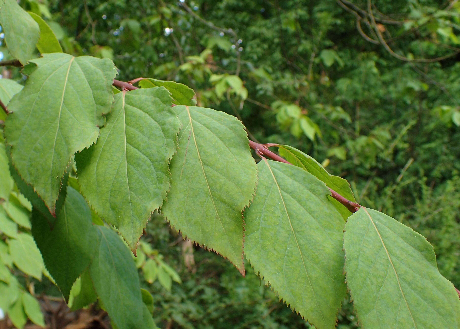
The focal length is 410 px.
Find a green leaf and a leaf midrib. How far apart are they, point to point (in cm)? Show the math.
Green leaf: at (211, 180), depth ≈ 17.7 cm
Leaf midrib: at (295, 237), depth ≈ 17.8 cm
Difference across the image ≈ 4.4 cm
Depth difference = 17.8 − 17.7 = 0.1 cm
Straight-line distance = √(difference across the image² + depth difference²) = √(4.4² + 0.1²) = 4.4 cm
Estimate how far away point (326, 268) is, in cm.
17.4
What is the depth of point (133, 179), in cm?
17.4
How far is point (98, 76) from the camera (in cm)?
19.5
